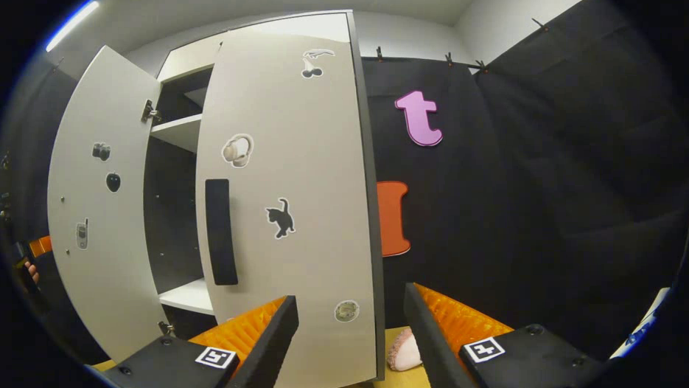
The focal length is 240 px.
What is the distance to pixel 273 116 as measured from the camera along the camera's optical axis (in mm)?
408

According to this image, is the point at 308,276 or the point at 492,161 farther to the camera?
the point at 492,161

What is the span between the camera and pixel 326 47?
1.437 feet

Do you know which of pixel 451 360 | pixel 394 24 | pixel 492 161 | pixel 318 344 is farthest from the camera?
pixel 394 24

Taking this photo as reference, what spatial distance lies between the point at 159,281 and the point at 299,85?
0.642 metres

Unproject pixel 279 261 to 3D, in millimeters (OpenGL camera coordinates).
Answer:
(-110, -130, -376)

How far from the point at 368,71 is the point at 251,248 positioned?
1.050 metres

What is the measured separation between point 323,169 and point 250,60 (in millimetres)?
353

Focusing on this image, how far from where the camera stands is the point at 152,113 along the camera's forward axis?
1.379ft

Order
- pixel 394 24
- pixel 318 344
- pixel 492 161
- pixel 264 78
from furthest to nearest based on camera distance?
pixel 394 24
pixel 492 161
pixel 264 78
pixel 318 344

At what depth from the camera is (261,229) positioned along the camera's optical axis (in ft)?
1.250

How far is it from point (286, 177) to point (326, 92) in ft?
0.668

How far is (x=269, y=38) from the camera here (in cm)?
44.4

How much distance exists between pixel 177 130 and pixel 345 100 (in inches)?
16.87

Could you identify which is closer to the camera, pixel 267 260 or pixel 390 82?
pixel 267 260

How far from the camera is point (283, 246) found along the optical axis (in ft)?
1.244

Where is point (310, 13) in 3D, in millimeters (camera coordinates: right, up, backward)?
(-92, 561, -463)

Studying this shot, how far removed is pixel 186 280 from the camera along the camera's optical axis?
0.568m

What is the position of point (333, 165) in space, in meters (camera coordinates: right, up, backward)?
(-0.019, 0.055, -0.401)

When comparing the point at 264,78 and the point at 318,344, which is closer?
the point at 318,344

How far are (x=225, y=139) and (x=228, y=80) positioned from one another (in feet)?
0.558

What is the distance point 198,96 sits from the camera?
59.2 centimetres

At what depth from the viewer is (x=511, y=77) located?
0.796 meters
